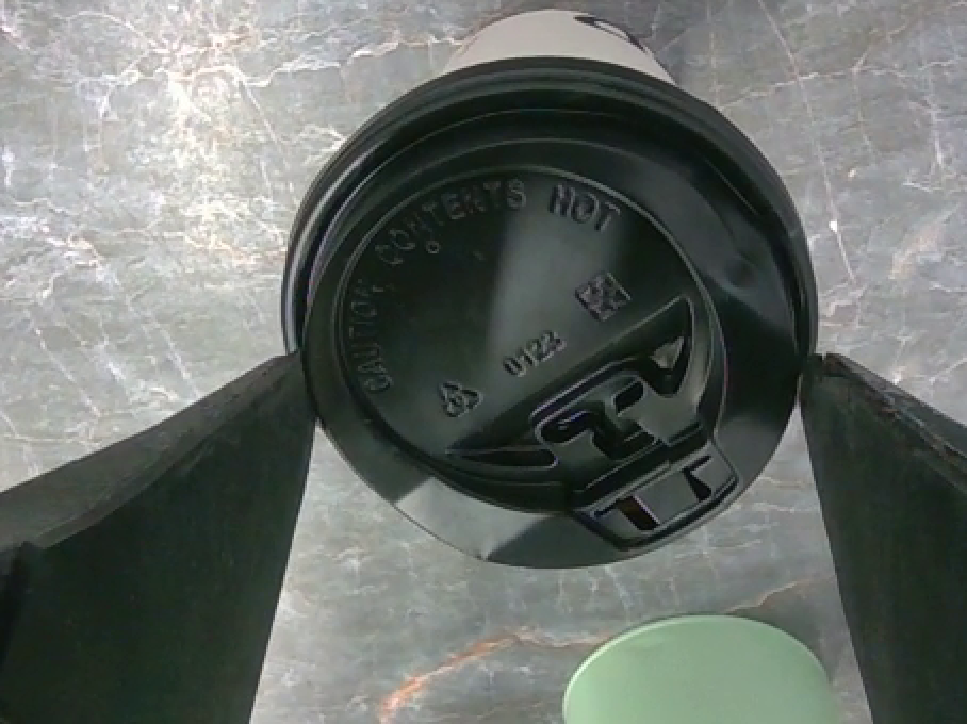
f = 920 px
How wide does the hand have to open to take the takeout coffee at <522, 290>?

3.3 in.

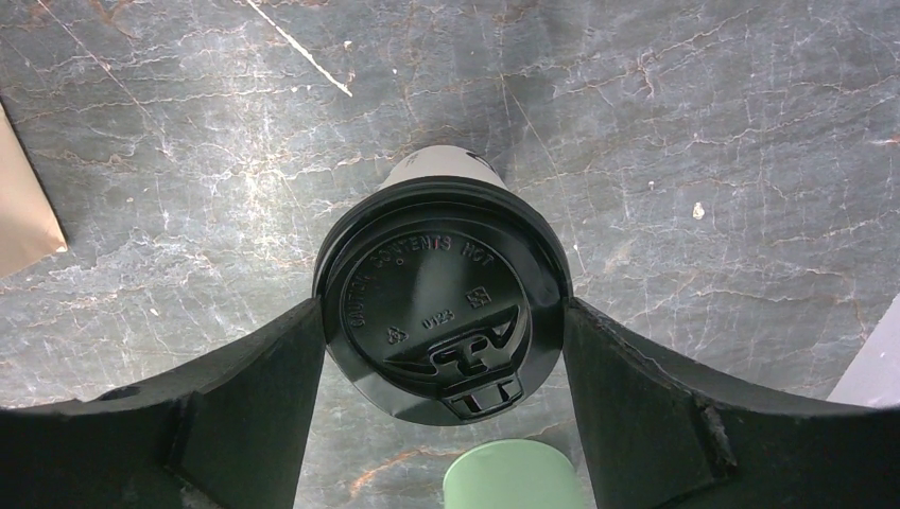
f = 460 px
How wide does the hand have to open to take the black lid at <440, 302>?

3.3 in.

